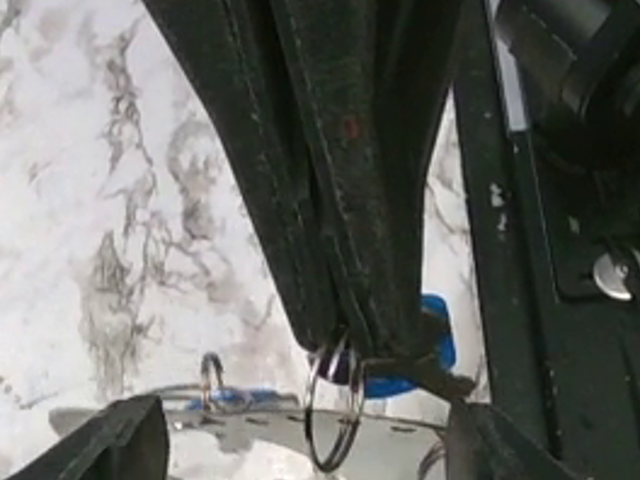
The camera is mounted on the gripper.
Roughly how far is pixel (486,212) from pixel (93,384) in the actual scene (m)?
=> around 0.239 metres
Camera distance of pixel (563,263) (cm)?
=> around 51.2 centimetres
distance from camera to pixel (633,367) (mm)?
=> around 484 millimetres
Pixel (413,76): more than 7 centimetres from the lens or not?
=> yes
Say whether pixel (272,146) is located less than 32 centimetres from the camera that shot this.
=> yes
